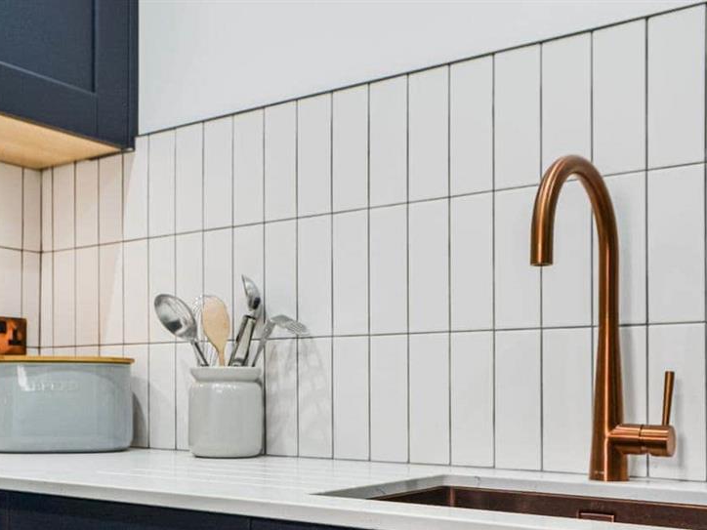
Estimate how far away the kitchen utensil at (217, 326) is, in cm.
173.9
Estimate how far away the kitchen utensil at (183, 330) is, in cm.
177.4
